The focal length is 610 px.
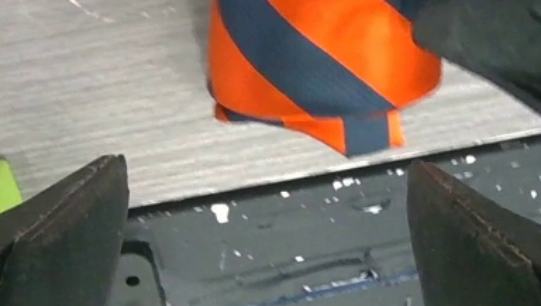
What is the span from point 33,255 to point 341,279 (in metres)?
0.22

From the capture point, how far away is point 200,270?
0.942 ft

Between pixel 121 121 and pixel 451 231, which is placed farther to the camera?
pixel 121 121

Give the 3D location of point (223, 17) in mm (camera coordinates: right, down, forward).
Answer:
(-15, -43, 192)

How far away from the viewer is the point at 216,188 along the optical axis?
267mm

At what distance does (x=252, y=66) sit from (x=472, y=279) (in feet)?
0.35

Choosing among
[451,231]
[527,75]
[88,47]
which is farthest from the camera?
[88,47]

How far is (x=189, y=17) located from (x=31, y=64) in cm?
6.2

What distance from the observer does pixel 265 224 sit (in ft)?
0.92

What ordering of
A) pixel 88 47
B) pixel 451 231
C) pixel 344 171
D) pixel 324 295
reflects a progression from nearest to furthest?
pixel 451 231 → pixel 88 47 → pixel 344 171 → pixel 324 295

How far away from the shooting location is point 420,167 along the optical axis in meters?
0.14

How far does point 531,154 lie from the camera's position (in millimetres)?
280

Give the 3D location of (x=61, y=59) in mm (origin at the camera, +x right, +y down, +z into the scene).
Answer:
(-79, -35, 228)

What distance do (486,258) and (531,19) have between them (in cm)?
7.7

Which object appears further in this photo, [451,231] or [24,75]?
[24,75]

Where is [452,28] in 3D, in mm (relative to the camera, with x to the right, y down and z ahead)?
(49, -33, 160)

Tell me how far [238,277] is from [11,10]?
0.15m

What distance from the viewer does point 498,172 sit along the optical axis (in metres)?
0.28

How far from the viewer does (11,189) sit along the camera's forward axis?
0.808 feet

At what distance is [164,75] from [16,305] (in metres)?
0.16

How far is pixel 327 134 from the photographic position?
243 mm

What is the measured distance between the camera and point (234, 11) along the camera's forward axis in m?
0.19

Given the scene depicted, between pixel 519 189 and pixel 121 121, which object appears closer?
pixel 121 121
